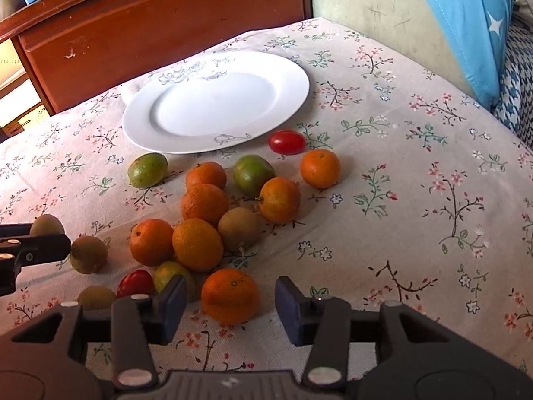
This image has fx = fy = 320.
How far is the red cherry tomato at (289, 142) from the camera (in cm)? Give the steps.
Real span ≈ 3.0 cm
Edge pixels: (268, 142), (305, 142)
Apparent span = 305 - 268 = 37 px
Distance = focal length * real span / apparent span = 320 * 3.0 / 37 = 25.9 cm
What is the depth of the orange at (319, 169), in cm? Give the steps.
Real span ≈ 3.0 cm
Edge pixels: (299, 169), (340, 169)
Apparent span = 340 - 299 = 41 px
Distance = focal length * real span / apparent span = 320 * 3.0 / 41 = 23.4 cm
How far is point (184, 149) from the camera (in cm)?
27.5
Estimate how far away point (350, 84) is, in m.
0.31
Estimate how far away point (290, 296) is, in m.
0.11
